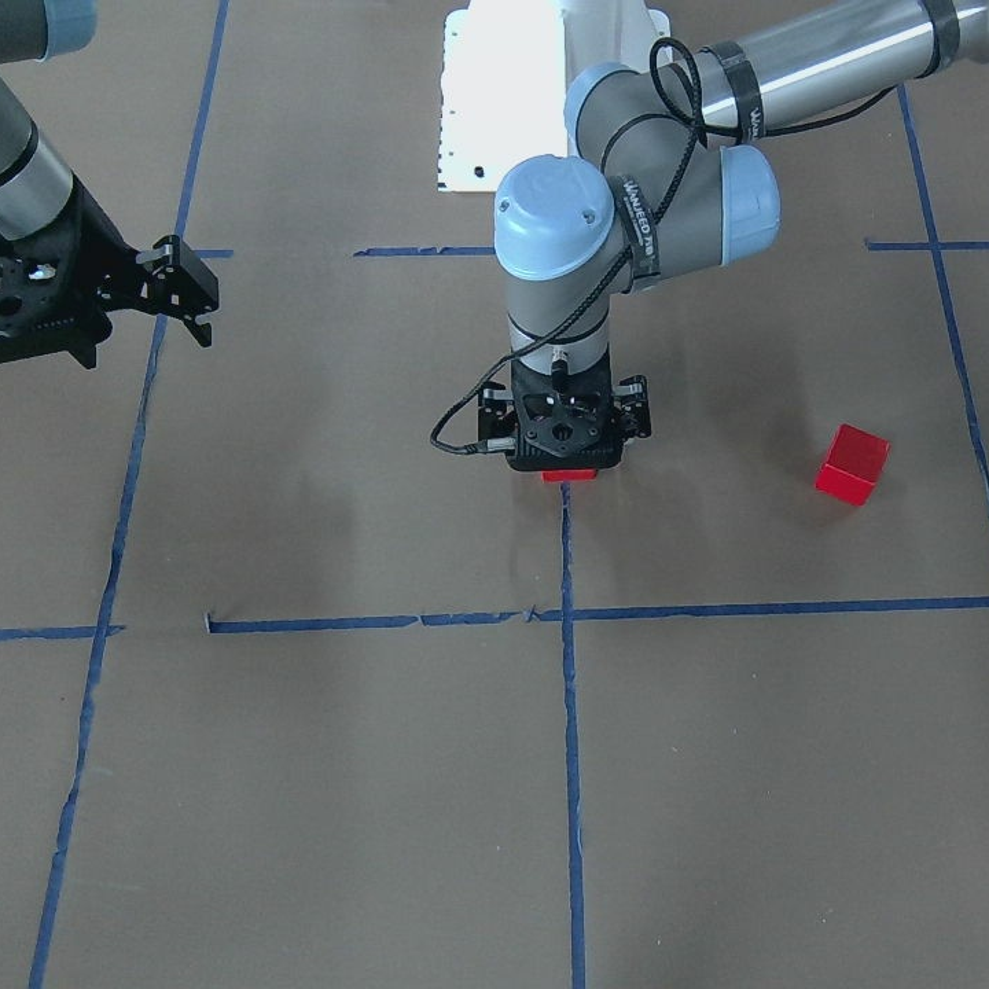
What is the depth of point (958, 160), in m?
1.07
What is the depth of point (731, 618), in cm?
84.0
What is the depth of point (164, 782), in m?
0.76
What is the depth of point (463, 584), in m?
0.85
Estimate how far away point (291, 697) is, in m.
0.80
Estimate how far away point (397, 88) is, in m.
1.08
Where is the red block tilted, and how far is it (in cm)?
(850, 471), 84.9 cm
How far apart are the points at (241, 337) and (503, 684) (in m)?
0.44
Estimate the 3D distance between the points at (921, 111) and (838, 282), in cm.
26.8
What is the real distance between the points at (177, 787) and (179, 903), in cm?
8.7
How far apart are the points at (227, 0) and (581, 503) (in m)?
0.78
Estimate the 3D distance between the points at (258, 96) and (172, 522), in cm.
52.1
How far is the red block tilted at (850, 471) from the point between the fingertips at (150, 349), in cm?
59.4
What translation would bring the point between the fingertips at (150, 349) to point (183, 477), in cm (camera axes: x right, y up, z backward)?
-3.2, -9.8, -12.3
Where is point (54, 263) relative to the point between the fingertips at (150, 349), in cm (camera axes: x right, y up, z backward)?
2.5, 2.7, 16.6
